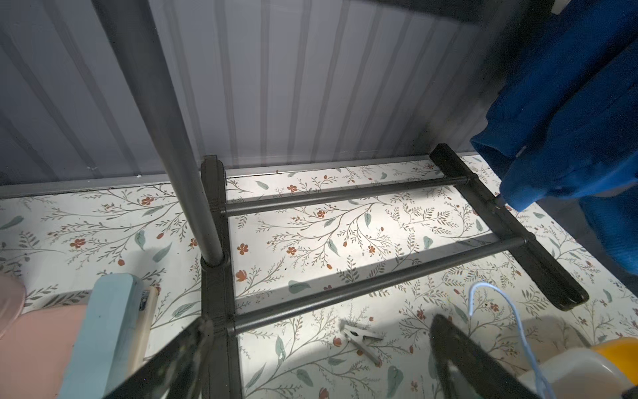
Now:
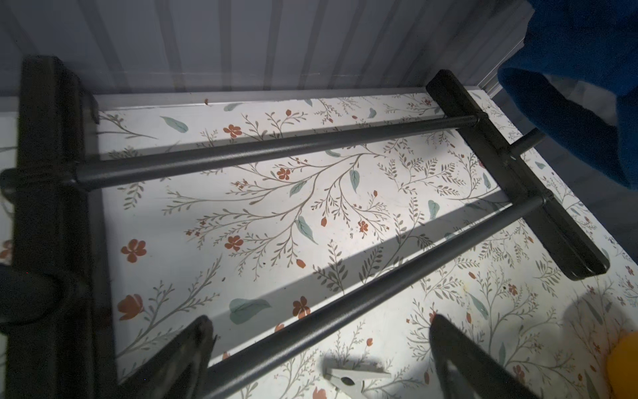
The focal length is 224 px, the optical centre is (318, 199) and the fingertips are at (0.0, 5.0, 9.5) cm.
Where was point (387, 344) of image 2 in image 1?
[383, 322]
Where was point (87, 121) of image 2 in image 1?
[224, 184]
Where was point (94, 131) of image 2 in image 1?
[225, 189]
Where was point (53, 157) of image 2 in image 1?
[217, 200]
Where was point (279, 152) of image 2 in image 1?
[319, 200]
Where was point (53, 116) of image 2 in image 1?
[216, 182]
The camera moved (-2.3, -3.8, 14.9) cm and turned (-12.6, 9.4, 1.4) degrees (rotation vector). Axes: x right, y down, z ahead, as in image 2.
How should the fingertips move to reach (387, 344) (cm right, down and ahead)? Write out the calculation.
Same point in image 1: (383, 322)
Lens distortion: small
Corrected for the turn = (383, 322) rotated by (12.6, -9.4, -1.4) degrees = (343, 260)
Disparity in y = 260 - 344 = -84 px
Pixels from centre = 260 - 199 = 61 px
Depth = (focal length * move down - pixels from centre * move ahead) / disparity = (224 * (-3.8) - 61 * 14.9) / (-84) = (-851.2 - 908.9) / (-84) = -1760.1 / (-84) = 21.0 cm
Right of the camera ≈ 6.4 cm
Down from the camera ≈ 12.8 cm
From the fingertips = (right, down, depth) - fingertips = (6.4, 12.8, 21.0) - (0.0, 5.0, 9.5) = (6.4, 7.8, 11.5) cm
Between the fingers? no
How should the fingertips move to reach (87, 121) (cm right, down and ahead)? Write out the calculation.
Same point in image 1: (224, 184)
Lens distortion: small
Corrected for the turn = (224, 184) rotated by (12.6, -9.4, -1.4) degrees = (171, 132)
Disparity in x = 171 - 87 = 84 px
Pixels from centre = 171 - 318 = -147 px
Depth = (focal length * move right - pixels from centre * move ahead) / disparity = (224 * (-2.3) - (-147) * 14.9) / 84 = (-515.2 - (-2190.3)) / 84 = 1675.1 / 84 = 19.9 cm
Right of the camera ≈ -20.7 cm
Down from the camera ≈ -6.5 cm
From the fingertips = (right, down, depth) - fingertips = (-20.7, -6.5, 19.9) - (0.0, 5.0, 9.5) = (-20.7, -11.5, 10.4) cm
Between the fingers? no
